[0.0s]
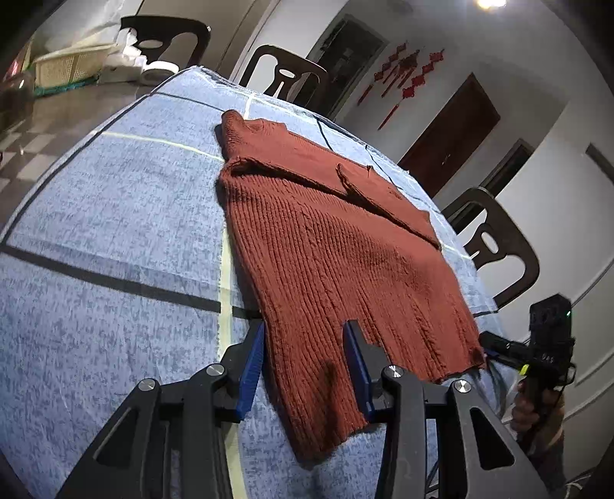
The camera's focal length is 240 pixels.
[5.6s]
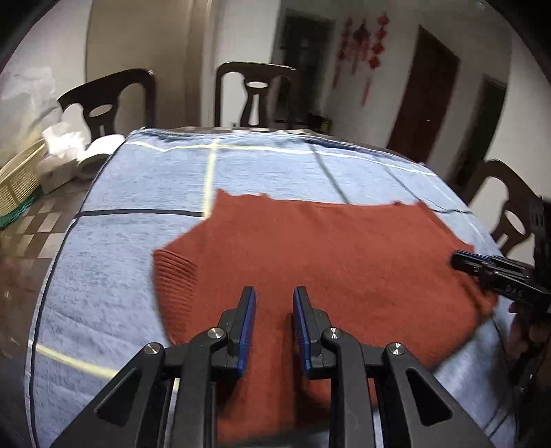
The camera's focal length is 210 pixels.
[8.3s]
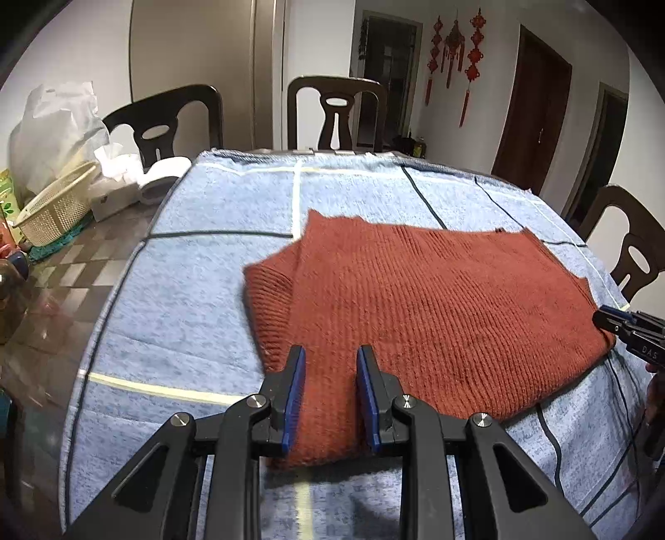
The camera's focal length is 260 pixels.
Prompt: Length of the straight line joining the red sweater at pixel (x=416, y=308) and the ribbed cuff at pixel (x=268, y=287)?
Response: approx 9.9 centimeters

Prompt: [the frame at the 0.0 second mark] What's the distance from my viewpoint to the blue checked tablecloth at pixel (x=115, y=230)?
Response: Somewhere near 10.5 centimeters.

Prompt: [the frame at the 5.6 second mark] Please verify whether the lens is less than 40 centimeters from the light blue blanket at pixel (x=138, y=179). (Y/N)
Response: Y

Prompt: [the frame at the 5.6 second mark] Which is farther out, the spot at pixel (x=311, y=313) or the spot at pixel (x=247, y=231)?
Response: My answer is the spot at pixel (x=247, y=231).

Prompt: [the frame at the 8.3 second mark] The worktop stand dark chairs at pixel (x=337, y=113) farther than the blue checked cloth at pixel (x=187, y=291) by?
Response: Just about 66.3 centimeters.

